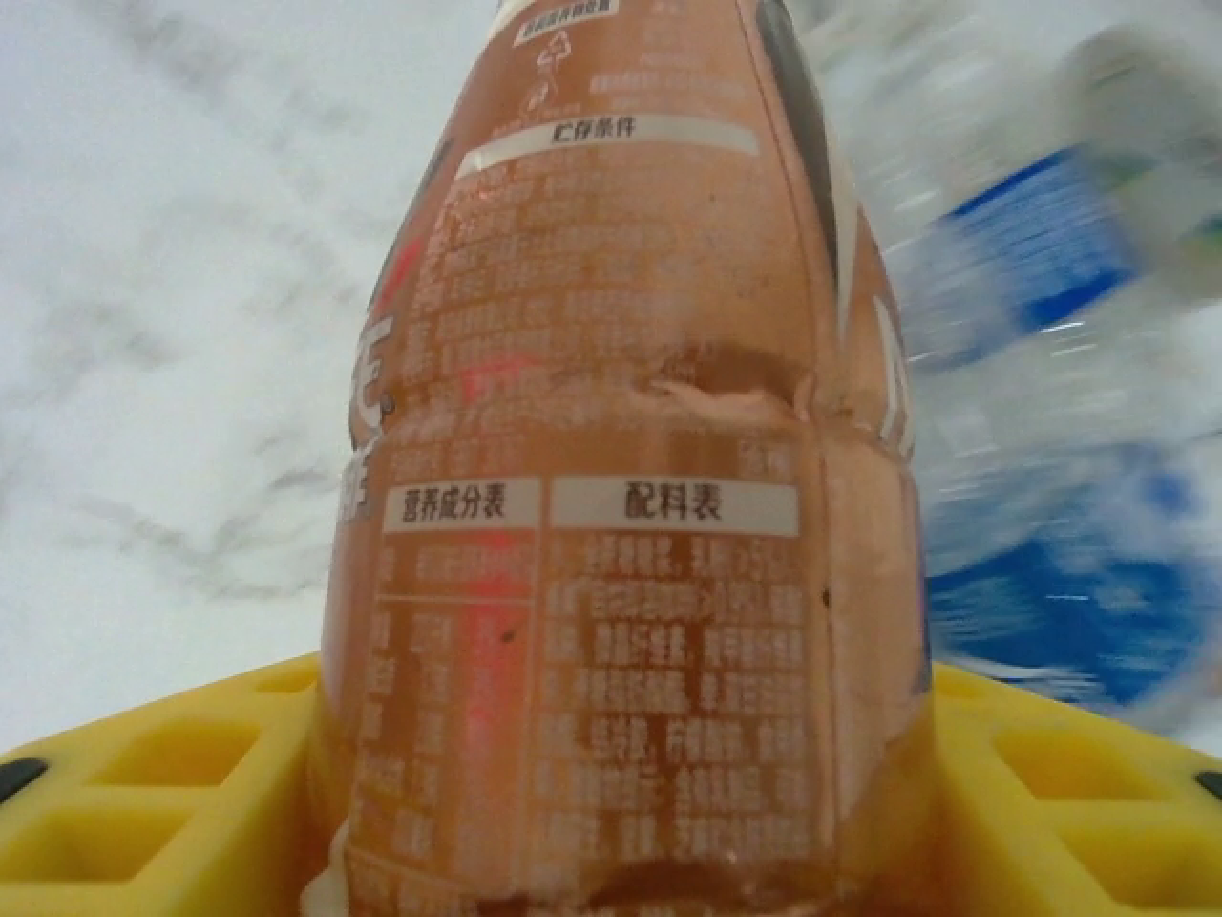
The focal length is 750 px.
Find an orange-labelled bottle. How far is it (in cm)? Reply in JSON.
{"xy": [625, 654], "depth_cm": 5.6}
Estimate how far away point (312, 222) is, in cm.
18.4
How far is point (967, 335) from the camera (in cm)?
21.4
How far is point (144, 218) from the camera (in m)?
0.170
